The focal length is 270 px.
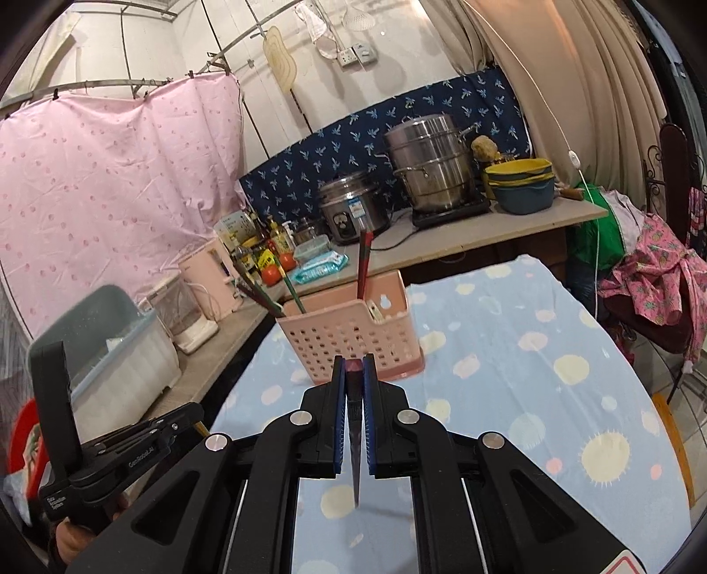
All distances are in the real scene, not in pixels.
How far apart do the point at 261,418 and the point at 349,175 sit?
896 mm

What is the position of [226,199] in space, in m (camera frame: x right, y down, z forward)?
(-0.668, -0.503, 1.242)

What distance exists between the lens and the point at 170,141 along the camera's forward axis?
901 millimetres

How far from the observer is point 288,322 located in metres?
0.385

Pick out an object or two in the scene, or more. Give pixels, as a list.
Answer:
- dark red chopstick (355, 441)

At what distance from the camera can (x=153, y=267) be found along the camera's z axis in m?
0.795

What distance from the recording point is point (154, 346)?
0.512 meters

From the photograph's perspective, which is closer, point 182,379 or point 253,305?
point 182,379

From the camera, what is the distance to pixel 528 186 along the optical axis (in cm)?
63.4

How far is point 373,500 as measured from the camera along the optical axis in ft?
0.800

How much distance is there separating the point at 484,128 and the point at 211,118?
4.330 feet

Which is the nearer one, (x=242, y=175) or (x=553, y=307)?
(x=553, y=307)

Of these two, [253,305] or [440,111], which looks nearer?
[253,305]

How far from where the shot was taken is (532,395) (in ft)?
0.894

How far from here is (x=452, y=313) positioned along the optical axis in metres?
0.491

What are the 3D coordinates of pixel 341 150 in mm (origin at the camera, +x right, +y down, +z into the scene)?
(-63, -685, 1153)

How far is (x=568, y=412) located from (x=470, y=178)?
0.830m

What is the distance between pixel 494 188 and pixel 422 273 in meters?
0.363
